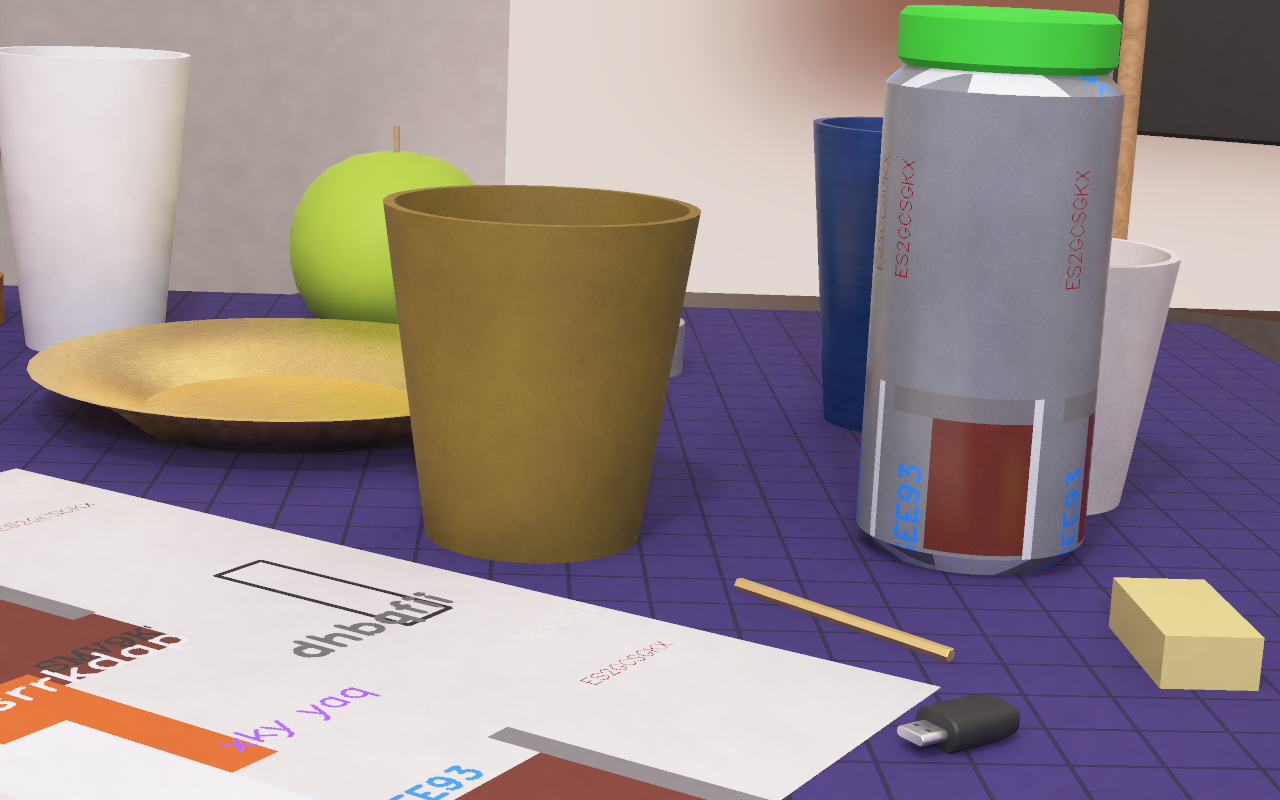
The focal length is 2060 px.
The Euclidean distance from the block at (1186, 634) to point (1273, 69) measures 1987 mm.
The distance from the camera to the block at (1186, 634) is 467 mm.
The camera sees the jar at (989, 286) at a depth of 526 mm.
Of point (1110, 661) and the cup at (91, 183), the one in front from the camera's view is point (1110, 661).
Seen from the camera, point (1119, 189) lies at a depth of 2406 mm.
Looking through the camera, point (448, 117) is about 5430 mm away.
